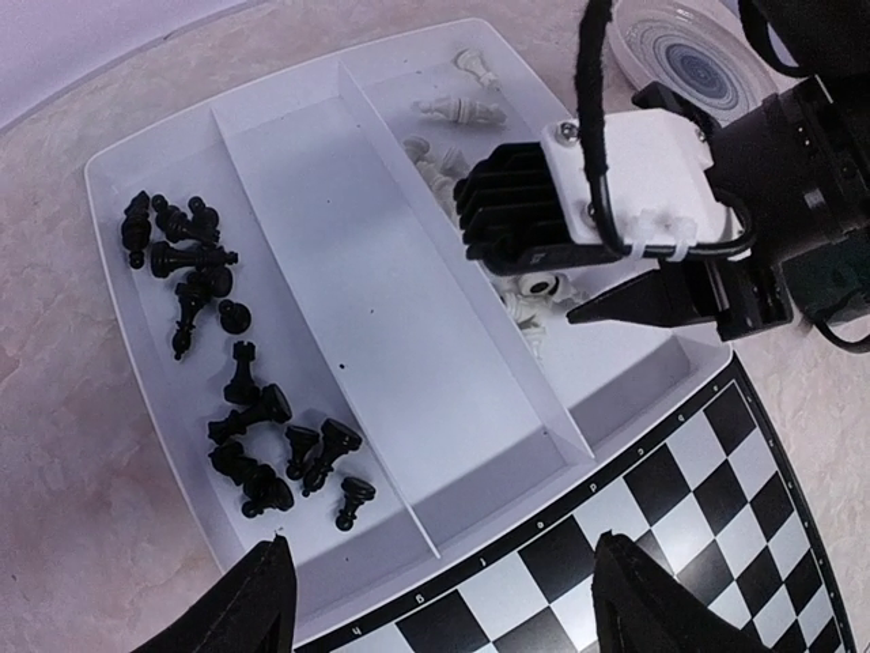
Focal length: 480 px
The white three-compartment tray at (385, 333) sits 0.152 metres from the gripper's fingertips.
